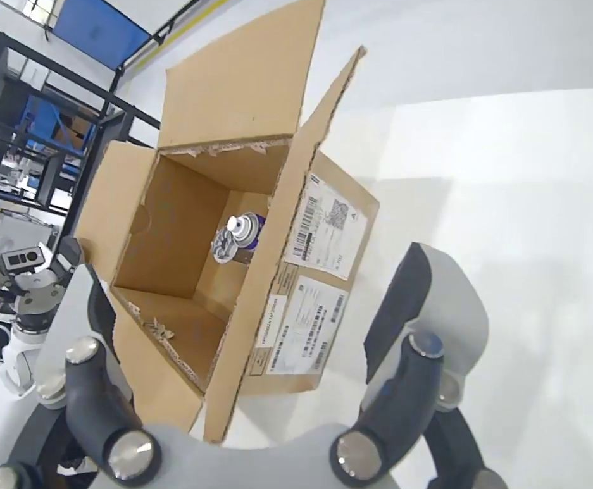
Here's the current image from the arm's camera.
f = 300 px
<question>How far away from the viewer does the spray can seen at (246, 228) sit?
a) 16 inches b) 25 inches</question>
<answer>a) 16 inches</answer>
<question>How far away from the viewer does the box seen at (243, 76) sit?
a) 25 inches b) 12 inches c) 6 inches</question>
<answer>b) 12 inches</answer>
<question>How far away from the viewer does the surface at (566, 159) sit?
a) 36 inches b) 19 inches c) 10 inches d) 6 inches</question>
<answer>c) 10 inches</answer>
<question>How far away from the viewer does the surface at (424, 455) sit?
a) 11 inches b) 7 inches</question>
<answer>a) 11 inches</answer>
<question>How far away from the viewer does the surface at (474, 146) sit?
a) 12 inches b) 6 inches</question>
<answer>a) 12 inches</answer>
